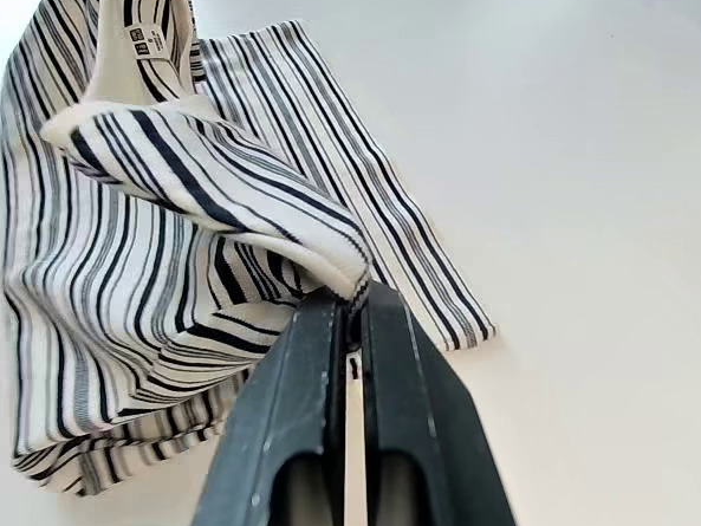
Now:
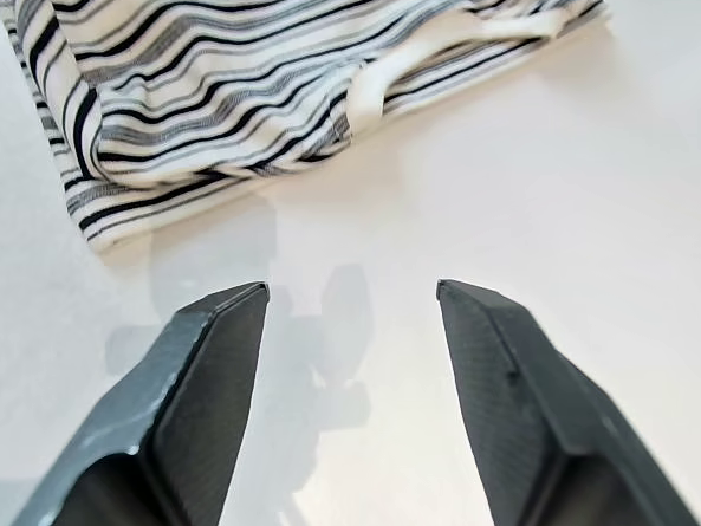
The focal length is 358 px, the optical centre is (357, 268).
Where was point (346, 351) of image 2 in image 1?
out of view
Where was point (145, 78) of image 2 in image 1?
moved
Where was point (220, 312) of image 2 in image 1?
on the gripper
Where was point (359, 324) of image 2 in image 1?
out of view
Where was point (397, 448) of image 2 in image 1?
out of view
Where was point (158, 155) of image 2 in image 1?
moved
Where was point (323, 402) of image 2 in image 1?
out of view
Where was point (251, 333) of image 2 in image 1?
on the gripper
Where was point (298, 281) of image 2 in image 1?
out of view
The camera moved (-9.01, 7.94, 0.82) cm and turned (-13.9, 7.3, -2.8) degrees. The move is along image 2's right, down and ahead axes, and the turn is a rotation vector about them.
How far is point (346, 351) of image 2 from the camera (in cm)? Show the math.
In image 1: out of view, so can't triangulate
Estimated depth ≈ 15.4 cm
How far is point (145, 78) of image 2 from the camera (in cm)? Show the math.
In image 1: it moved, so can't triangulate
Estimated depth ≈ 16.5 cm
